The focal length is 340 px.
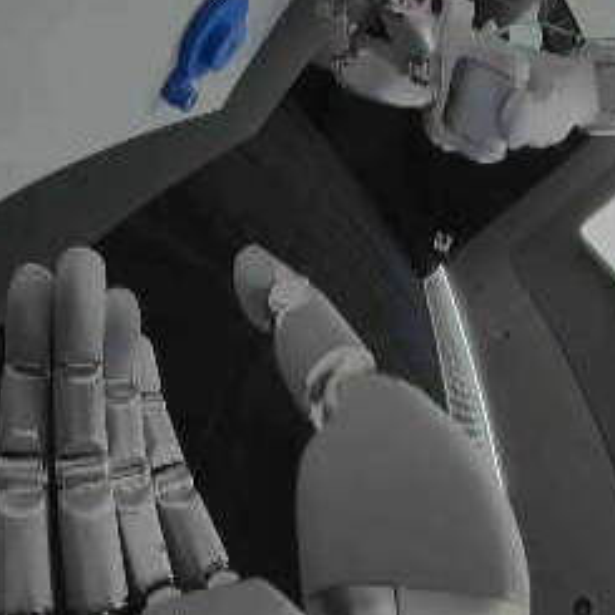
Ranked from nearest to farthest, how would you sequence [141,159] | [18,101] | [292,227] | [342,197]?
1. [18,101]
2. [141,159]
3. [292,227]
4. [342,197]

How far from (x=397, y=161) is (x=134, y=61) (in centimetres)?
208.3

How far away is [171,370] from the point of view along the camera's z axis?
61.1 centimetres

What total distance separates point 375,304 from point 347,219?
0.39m

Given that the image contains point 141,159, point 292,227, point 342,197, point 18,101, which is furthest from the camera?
point 342,197

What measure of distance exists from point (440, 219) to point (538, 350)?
0.97 m

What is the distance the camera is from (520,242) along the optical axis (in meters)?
1.88

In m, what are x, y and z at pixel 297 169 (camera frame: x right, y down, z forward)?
(-0.033, -0.490, 1.475)

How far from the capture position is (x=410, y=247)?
2.32 meters

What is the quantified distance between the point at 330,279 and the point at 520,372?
3.431ft

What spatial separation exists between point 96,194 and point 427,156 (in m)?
2.09

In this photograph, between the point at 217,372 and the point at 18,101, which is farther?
the point at 217,372

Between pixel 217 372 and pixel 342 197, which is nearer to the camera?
pixel 217 372

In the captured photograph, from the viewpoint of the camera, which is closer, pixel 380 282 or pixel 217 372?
pixel 217 372

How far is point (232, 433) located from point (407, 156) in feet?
5.99

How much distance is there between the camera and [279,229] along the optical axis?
114.1 cm

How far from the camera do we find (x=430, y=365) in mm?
1706

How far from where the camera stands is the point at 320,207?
4.805ft

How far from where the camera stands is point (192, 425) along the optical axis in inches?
23.32

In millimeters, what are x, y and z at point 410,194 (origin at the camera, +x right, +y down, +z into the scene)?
(665, -587, 2135)

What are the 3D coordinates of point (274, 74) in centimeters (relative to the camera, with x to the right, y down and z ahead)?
(-3.8, -28.5, 47.8)

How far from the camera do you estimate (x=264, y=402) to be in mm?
761

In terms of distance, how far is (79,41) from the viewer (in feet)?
0.35
